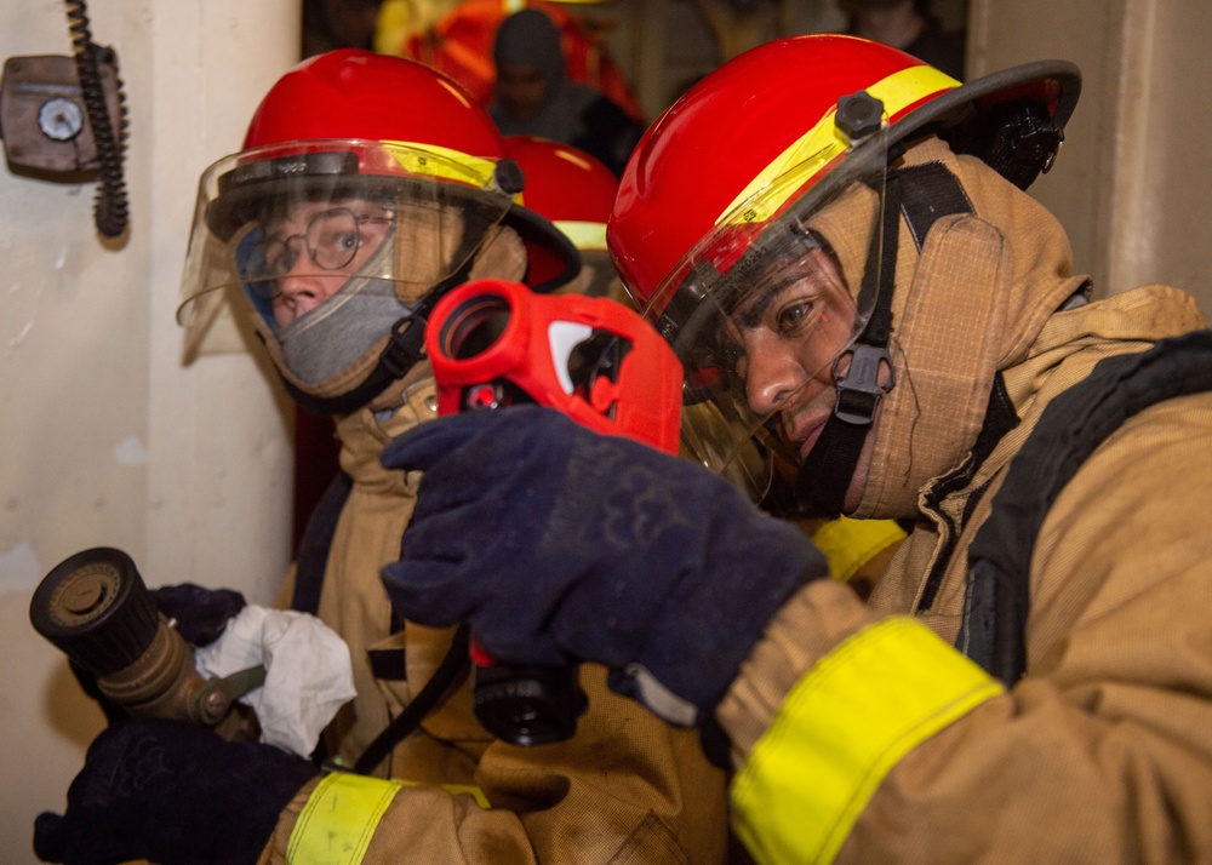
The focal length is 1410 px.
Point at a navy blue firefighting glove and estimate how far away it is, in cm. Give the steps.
Pixel: (589, 555)
Edges: (382, 460), (771, 613)
Size in the image = sqrt((771 - 382)**2 + (613 - 460)**2) = 418 px
Physical size ~ 21.7 cm
Depth = focal length * physical size / size in the image = 1410 * 21.7 / 418 = 73.2 cm
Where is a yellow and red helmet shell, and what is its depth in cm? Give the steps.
Pixel: (785, 136)
Edges: (615, 205), (1065, 63)
Size in the image = sqrt((1065 - 615)**2 + (205 - 63)**2) = 472 px
Physical size ~ 33.5 cm
Depth = focal length * physical size / size in the image = 1410 * 33.5 / 472 = 100.1 cm
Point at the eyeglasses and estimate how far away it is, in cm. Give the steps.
Pixel: (319, 246)
Edges: (240, 278), (389, 213)
Size in the image = sqrt((389 - 240)**2 + (278 - 213)**2) = 163 px
Physical size ~ 13.4 cm
Depth = focal length * physical size / size in the image = 1410 * 13.4 / 163 = 115.9 cm
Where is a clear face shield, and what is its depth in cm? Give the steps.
Pixel: (775, 316)
Edges: (720, 473), (836, 138)
Size in the image = sqrt((836 - 720)**2 + (473 - 138)**2) = 355 px
Physical size ~ 24.5 cm
Depth = focal length * physical size / size in the image = 1410 * 24.5 / 355 = 97.3 cm
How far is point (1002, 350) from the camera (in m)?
0.916
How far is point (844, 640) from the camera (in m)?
0.709
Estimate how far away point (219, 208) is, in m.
1.180
